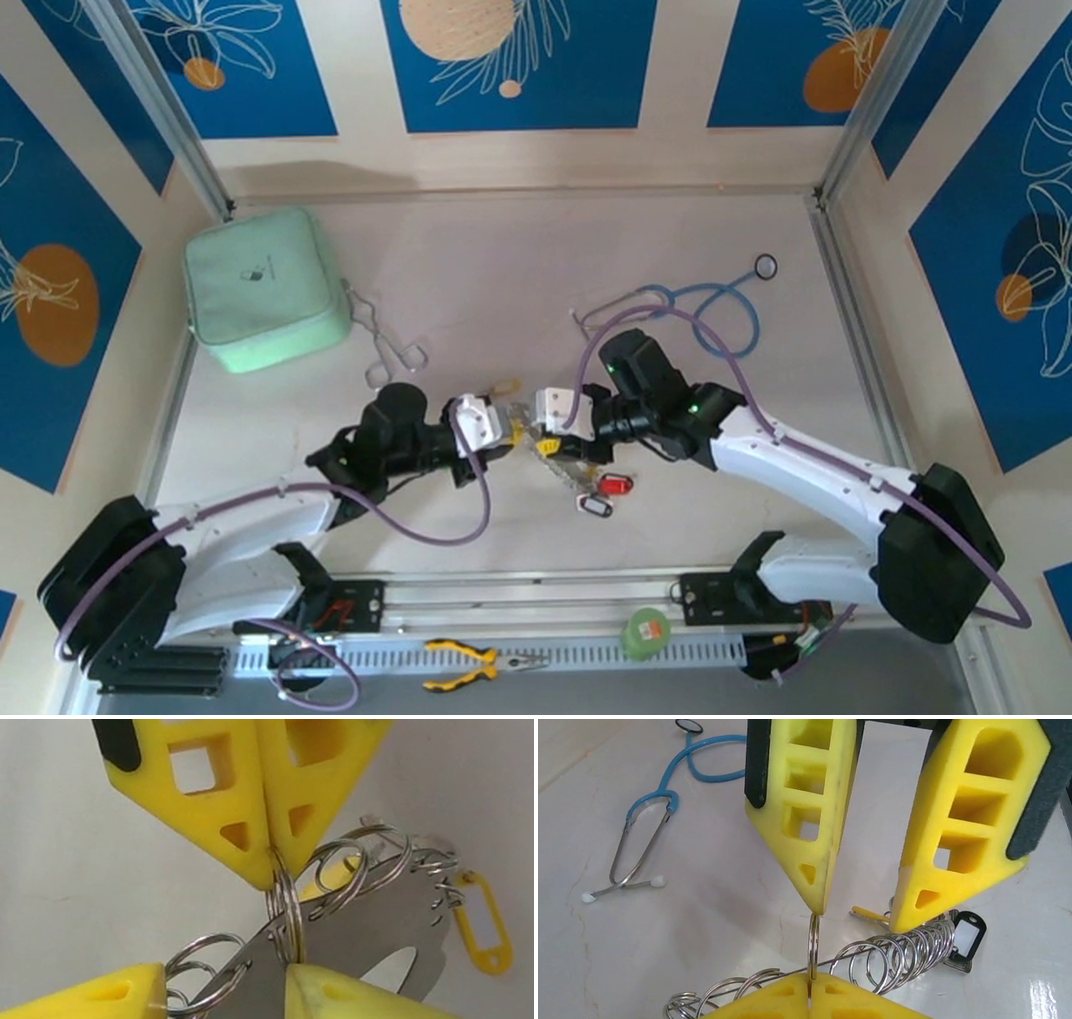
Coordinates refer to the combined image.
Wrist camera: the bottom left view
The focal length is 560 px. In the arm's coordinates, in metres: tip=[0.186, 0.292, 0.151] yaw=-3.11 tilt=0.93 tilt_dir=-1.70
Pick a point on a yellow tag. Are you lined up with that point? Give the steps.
Yellow tag: at (480, 921)
Going straight down, the gripper lands at: (210, 999)
Offset right in the picture ~ 0.153 m
Offset up in the picture ~ 0.050 m
Picture right, in the arm's axes = (cos(yaw), sin(yaw)) = (cos(-3.11), sin(-3.11)) = (-1.000, -0.032)
Picture up, in the arm's axes = (-sin(yaw), cos(yaw)) = (0.032, -1.000)
Move = offset right * picture right + offset up * picture up = 0.153 * (-1.000, -0.032) + 0.050 * (0.032, -1.000) = (-0.151, -0.055) m
Target = tip + move = (0.186, 0.292) + (-0.151, -0.055) = (0.035, 0.237) m
Distance to move = sqrt((-0.151)**2 + (-0.055)**2) = 0.161 m
Lined up (within 0.02 m)? 0.161 >= 0.02, so no
